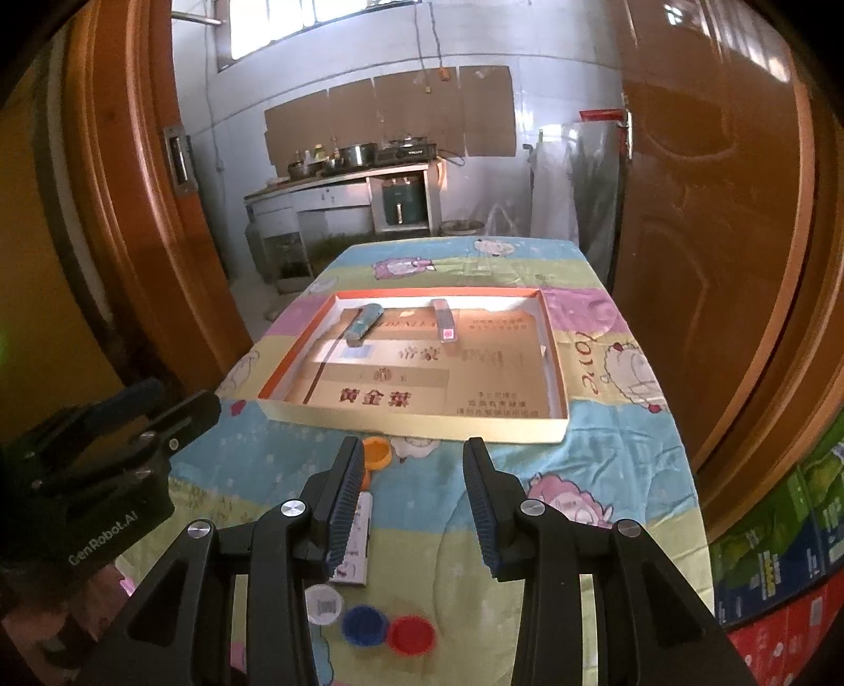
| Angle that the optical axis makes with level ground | 36° |
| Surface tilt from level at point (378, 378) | 7° |
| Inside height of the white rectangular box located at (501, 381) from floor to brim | 2.5cm |
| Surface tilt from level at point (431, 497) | 0° |
